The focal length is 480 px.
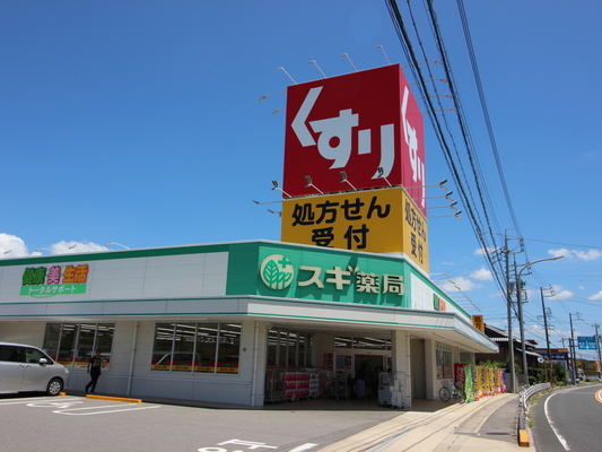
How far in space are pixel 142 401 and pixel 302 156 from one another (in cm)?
1360

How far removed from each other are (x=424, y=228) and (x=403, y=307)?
9.06 metres

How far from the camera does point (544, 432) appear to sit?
13.0 metres

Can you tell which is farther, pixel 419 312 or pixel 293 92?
pixel 293 92

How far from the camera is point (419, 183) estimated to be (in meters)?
25.1

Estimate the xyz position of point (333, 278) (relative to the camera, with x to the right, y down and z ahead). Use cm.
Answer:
(116, 185, 1696)

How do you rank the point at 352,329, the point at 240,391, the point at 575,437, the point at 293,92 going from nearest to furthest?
the point at 575,437
the point at 240,391
the point at 352,329
the point at 293,92

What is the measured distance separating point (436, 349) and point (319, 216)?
28.1ft

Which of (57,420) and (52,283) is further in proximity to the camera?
(52,283)

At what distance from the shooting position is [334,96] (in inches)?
965

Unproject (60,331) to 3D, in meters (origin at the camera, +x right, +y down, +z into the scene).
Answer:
(-10.05, 4.41, 20.17)

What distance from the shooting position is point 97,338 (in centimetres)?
1919

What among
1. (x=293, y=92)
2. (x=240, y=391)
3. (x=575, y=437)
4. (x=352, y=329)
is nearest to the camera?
(x=575, y=437)

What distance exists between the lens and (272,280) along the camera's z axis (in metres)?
16.4

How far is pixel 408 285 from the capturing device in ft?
59.0

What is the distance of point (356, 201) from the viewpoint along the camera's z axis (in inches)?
862

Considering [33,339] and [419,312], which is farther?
[33,339]

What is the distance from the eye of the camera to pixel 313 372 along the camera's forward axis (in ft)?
65.1

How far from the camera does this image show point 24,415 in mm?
11354

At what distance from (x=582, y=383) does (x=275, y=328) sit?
66.1 meters

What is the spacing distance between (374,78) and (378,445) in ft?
60.7

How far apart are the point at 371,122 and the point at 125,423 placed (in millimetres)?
16931

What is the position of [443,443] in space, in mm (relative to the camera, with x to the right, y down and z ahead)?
(3068, 4680, 10341)
